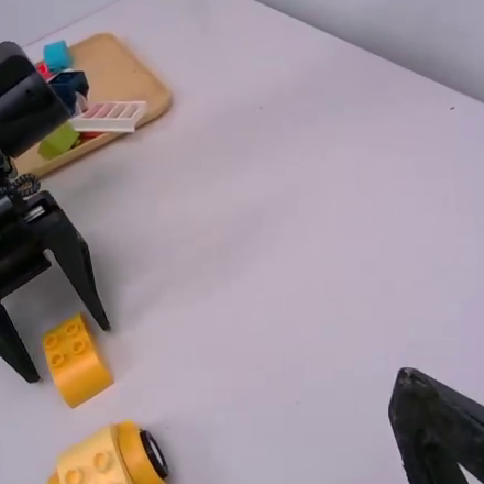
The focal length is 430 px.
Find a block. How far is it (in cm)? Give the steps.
Position in the image: (80, 372)
Opposite edges: (58, 327), (91, 396)
Size in the image = sqrt((91 - 58)**2 + (396 - 327)**2) = 76 px
Real size ~ 5.3 cm
Distance = focal length * real size / size in the image = 430 * 5.3 / 76 = 30.0 cm
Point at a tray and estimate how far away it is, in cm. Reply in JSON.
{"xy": [117, 75], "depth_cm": 56.2}
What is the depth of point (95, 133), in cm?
46.7
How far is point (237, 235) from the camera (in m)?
0.337
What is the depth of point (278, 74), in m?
0.466
